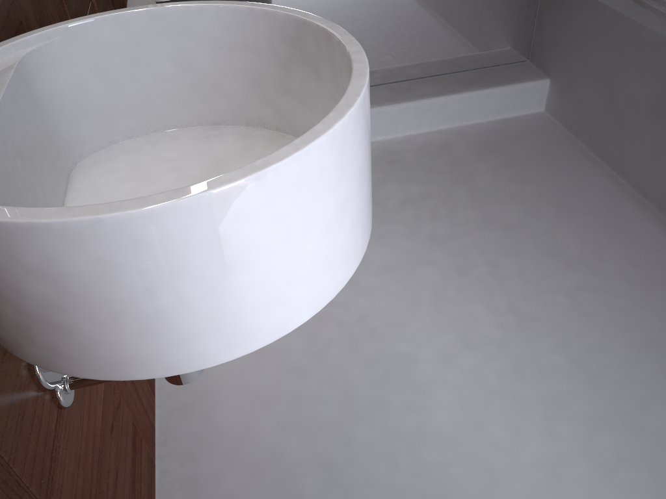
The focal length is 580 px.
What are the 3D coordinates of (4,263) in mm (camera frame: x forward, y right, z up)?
(392, -223, -9)

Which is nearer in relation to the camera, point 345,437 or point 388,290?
point 345,437

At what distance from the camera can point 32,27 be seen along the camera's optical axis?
94 centimetres

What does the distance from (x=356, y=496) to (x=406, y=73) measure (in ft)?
5.04

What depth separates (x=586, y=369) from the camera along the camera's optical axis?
4.23 ft

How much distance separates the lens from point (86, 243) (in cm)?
37

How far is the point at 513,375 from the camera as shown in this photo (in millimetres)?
1286

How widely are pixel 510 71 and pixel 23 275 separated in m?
2.09

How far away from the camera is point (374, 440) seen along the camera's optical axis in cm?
119

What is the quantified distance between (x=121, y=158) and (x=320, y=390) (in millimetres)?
754

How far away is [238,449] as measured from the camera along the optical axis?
1.19 metres

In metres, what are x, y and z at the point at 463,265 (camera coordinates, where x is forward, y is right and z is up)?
(1.56, 0.35, -0.04)

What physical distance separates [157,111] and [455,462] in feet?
2.82

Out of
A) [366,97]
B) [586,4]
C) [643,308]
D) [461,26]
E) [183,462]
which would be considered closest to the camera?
[366,97]

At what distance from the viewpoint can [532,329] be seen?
138cm

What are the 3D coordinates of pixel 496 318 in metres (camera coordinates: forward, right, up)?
(1.42, 0.40, -0.17)

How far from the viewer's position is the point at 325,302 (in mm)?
516

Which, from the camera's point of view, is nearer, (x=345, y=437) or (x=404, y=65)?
(x=345, y=437)

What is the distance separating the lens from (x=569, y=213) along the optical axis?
67.2 inches

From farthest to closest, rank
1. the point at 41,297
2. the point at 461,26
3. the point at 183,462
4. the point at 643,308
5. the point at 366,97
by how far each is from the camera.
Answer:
the point at 461,26
the point at 643,308
the point at 183,462
the point at 366,97
the point at 41,297

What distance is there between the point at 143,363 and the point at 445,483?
83cm

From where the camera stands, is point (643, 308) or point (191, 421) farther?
point (643, 308)

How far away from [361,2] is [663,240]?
1189 mm
